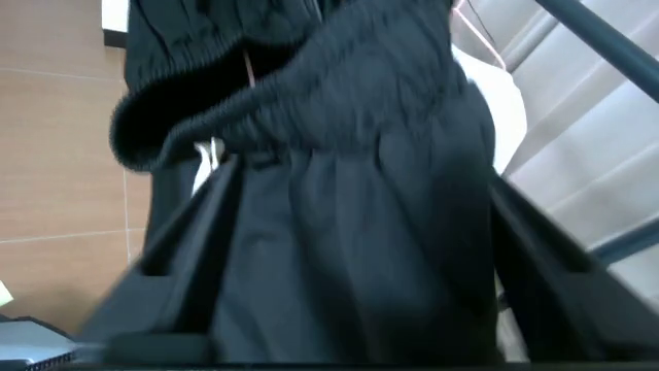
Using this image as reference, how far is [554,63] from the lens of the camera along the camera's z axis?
685 millimetres

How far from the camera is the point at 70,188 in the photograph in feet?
3.86

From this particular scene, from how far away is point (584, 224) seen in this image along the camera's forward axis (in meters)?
0.66

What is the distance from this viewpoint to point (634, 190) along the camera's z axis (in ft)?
1.94

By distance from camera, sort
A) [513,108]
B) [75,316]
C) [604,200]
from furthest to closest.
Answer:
1. [75,316]
2. [604,200]
3. [513,108]

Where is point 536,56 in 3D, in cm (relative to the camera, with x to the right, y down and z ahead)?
(43.6, -26.6, 69.5)

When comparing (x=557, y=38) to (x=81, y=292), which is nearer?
(x=557, y=38)

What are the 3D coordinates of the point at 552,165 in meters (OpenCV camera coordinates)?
(0.470, -0.038, 0.698)

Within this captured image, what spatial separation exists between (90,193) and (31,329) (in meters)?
0.60

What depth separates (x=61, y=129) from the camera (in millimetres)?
1284

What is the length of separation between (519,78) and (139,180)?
1.32 m

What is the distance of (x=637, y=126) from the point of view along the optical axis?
0.59m

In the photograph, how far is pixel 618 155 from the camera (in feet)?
2.02

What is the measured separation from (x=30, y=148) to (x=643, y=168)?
1742 millimetres

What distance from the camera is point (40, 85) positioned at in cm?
134.8

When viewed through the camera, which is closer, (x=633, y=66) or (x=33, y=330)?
(x=633, y=66)

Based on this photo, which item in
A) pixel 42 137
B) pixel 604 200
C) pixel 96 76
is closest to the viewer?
pixel 604 200

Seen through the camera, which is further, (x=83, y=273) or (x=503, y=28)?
(x=83, y=273)

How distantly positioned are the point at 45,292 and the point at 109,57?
45.46 inches

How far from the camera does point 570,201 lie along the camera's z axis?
695mm

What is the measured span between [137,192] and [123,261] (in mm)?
286

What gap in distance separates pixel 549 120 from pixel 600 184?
0.533 feet

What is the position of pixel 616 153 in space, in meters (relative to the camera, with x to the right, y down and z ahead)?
(0.535, -0.056, 0.616)
